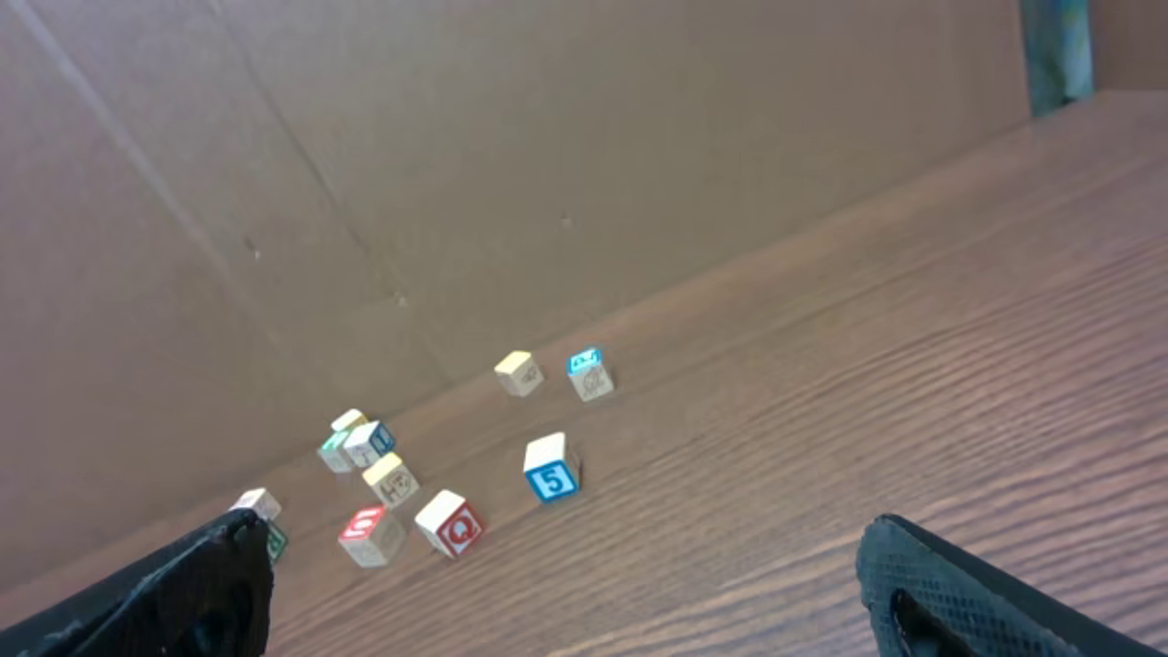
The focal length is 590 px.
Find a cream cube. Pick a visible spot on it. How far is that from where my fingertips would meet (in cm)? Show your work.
Where the fingertips would meet: pixel (577, 543), depth ≈ 9.5 cm
Cream cube: pixel (391, 480), depth ≈ 48.9 cm
Forward = object depth − fingertip depth = 48.9 − 9.5 = 39.4 cm
Right of the fingertips ≈ -15.5 cm
Down from the fingertips ≈ 9.3 cm
Total distance = √(forward² + right² + down²) = √(39.4² + (-15.5)² + 9.3²) = 43.3 cm
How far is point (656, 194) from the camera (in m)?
0.590
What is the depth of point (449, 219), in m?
0.589
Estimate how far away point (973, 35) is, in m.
0.542
